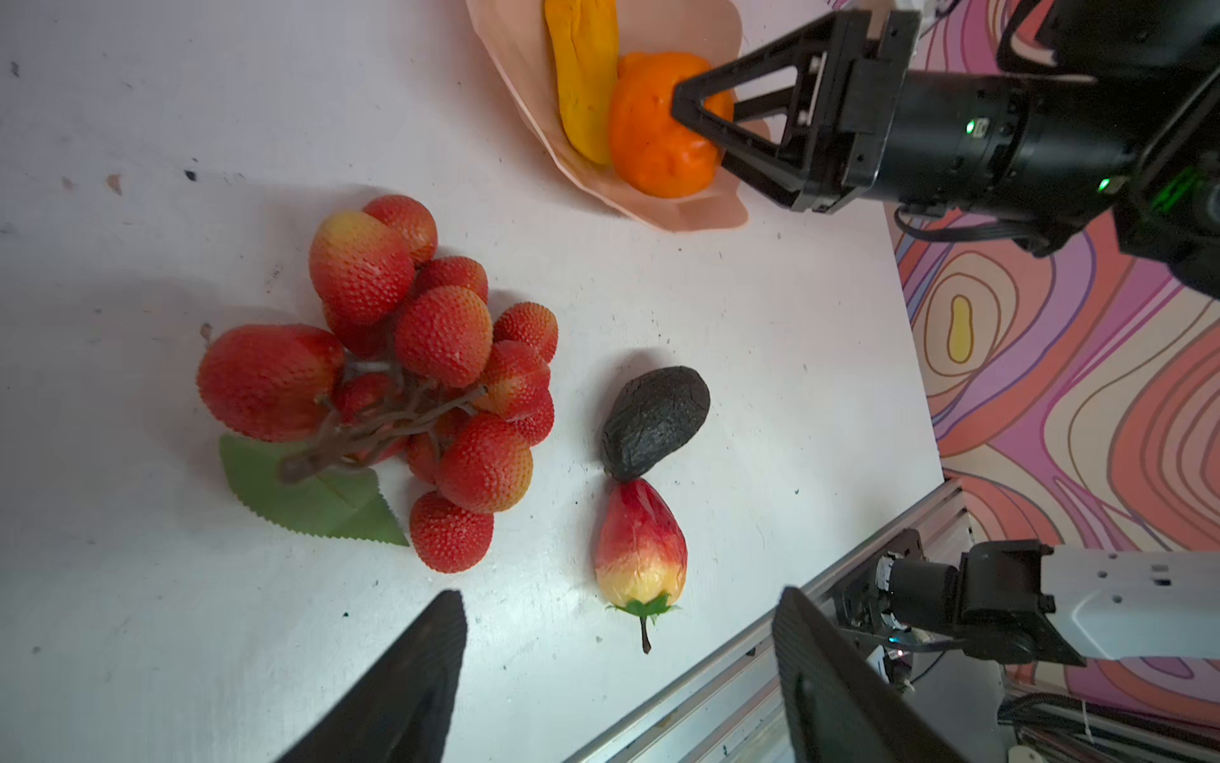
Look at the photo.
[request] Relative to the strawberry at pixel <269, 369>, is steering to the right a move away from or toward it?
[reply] away from
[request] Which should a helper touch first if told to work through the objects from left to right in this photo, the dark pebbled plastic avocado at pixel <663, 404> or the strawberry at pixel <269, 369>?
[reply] the strawberry
